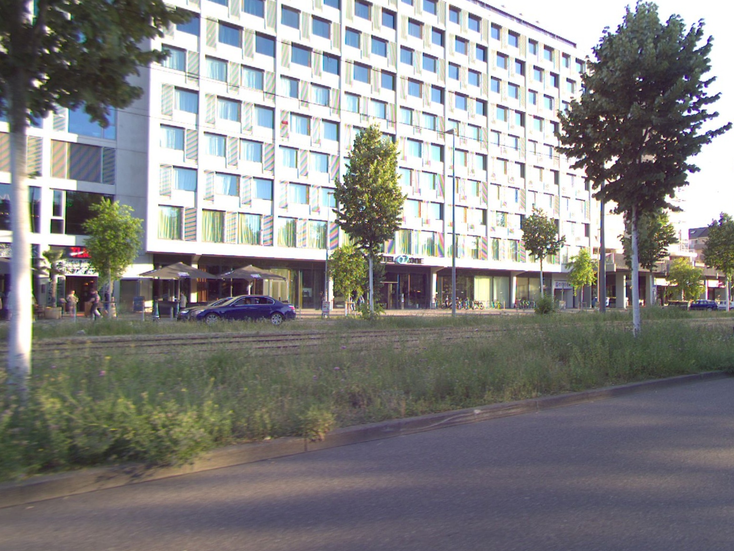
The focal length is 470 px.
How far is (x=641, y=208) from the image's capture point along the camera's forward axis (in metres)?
9.45

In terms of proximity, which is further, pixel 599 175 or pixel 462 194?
pixel 462 194

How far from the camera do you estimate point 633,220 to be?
9.25 meters

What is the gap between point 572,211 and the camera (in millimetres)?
56236

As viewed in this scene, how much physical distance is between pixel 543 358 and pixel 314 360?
3925 millimetres

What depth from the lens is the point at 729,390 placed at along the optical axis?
665 cm

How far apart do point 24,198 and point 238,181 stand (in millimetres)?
33903

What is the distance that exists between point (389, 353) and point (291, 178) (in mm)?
33059

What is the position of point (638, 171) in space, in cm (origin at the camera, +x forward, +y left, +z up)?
(896, -538, 199)

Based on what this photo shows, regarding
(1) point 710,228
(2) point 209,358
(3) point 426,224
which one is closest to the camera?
(2) point 209,358

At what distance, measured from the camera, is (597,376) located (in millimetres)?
6801

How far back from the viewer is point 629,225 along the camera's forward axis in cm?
929

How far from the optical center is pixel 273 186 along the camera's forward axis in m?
38.4

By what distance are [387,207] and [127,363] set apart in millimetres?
12511

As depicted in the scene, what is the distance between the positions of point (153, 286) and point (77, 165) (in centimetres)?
943

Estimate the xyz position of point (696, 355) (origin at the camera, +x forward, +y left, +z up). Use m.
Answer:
(8.14, -6.00, -1.41)

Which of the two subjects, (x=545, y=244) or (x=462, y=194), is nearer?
(x=545, y=244)

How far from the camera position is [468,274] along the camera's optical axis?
60731 millimetres

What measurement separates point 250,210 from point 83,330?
25.0 metres

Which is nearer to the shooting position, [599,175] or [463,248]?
[599,175]

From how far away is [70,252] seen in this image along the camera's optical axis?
33.9m

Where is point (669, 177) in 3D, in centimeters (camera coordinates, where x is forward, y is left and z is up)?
(828, -556, 174)

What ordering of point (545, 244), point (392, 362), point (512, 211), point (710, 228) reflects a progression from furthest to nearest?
1. point (512, 211)
2. point (710, 228)
3. point (545, 244)
4. point (392, 362)
